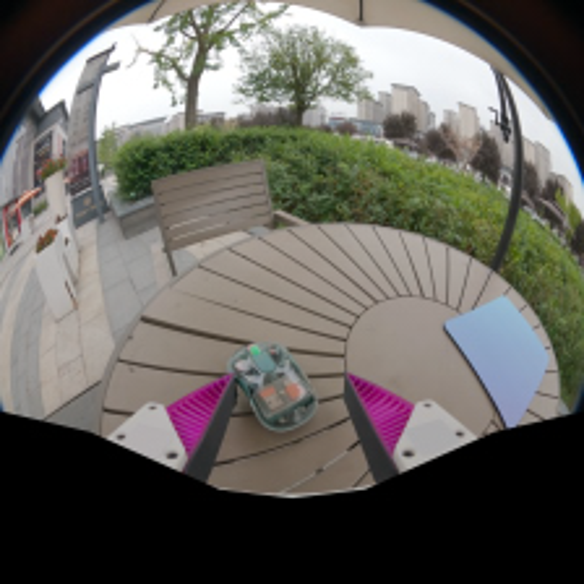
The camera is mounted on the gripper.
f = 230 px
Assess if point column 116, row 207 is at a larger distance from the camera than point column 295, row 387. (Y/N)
Y
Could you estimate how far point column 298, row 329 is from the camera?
Point column 298, row 329 is at a depth of 0.272m.
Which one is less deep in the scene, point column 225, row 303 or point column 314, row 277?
Of point column 225, row 303 and point column 314, row 277, the one in front from the camera's view is point column 225, row 303.
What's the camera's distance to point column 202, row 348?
From the lens, point column 202, row 348 is about 0.241m away.
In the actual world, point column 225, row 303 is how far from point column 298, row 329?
The distance separating point column 225, row 303 and point column 298, row 329 is roughly 0.107m.
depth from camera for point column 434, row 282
The camera sees point column 434, row 282 at a depth of 0.359m.
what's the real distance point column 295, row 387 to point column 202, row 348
Point column 202, row 348 lies at a distance from point column 295, row 387 of about 0.129m.
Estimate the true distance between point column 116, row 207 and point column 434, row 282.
The vector from point column 116, row 207 to point column 434, row 282 has a length of 3.545m.
